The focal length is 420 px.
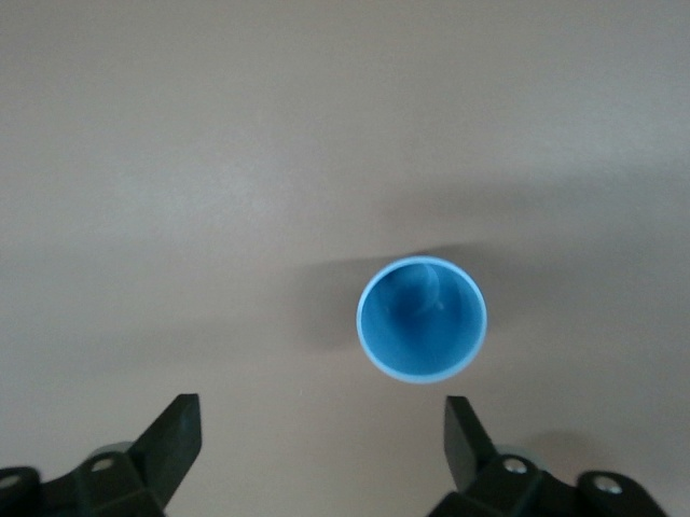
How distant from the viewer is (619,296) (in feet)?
1.192

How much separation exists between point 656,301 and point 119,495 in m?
0.420

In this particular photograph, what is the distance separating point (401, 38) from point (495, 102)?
0.092 meters

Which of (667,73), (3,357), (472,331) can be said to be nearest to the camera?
(472,331)

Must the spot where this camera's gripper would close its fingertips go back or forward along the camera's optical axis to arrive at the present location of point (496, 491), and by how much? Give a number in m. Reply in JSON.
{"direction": "back", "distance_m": 0.070}

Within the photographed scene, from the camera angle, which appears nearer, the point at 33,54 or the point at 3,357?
the point at 33,54

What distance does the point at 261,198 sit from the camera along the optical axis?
1.187 ft

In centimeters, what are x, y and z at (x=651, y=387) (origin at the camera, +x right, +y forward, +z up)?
(27.6, 37.6, -11.3)

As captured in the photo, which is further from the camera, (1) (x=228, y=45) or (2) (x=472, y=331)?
(1) (x=228, y=45)

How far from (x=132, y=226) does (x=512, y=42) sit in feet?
1.173

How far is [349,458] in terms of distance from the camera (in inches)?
15.81

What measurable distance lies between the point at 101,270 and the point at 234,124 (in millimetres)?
182

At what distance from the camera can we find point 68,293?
0.385 m

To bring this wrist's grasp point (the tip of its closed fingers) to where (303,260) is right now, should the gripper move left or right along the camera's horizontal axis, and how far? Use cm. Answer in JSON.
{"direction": "left", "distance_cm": 2.9}

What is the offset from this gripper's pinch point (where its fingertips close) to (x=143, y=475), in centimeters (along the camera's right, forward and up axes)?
(-4.6, -5.1, 0.4)

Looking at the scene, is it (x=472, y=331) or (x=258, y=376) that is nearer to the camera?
(x=472, y=331)

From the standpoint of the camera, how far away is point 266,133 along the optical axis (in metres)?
0.352

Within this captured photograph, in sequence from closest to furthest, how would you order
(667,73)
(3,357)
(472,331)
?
(472,331) → (667,73) → (3,357)

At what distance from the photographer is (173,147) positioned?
1.172ft

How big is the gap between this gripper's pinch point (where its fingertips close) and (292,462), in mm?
278

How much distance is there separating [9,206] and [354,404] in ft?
1.187

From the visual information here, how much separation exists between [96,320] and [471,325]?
1.103ft

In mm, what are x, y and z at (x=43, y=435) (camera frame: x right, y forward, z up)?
(-303, 412, -172)

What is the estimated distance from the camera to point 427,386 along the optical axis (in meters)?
0.385

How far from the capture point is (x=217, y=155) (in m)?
0.357

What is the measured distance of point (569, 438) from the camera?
0.388 m

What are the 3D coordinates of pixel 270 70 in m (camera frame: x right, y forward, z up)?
(-0.065, 0.343, 0.159)
